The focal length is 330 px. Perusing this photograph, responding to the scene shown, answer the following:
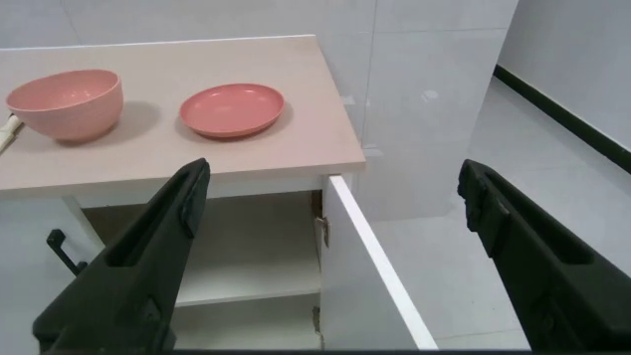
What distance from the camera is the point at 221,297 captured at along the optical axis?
0.67m

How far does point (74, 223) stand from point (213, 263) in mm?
316

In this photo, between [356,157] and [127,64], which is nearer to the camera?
[356,157]

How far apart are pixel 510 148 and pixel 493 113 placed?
0.967 feet

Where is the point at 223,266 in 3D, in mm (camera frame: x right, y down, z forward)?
(-205, 198, 723)

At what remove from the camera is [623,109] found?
1.46m

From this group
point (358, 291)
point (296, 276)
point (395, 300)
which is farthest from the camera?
point (296, 276)

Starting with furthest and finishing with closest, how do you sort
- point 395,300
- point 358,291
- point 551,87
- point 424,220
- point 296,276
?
point 551,87 → point 424,220 → point 296,276 → point 358,291 → point 395,300

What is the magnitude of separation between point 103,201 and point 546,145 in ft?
6.16

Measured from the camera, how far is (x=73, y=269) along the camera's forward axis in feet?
1.67

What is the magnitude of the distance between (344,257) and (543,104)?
193.0cm

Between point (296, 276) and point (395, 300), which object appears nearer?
point (395, 300)

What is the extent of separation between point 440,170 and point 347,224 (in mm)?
990

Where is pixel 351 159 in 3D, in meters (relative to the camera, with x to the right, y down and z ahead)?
(0.048, -0.023, 0.439)

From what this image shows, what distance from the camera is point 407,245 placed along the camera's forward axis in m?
1.21

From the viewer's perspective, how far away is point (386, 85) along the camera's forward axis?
1013mm

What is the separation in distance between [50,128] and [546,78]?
7.108 ft

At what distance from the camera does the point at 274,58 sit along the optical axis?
724 millimetres

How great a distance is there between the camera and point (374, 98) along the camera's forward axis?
104.1cm

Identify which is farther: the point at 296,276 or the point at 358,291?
the point at 296,276

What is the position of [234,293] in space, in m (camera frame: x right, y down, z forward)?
(-0.169, 0.243, 0.677)

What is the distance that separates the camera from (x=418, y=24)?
35.40 inches

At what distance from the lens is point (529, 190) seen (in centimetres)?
141.6
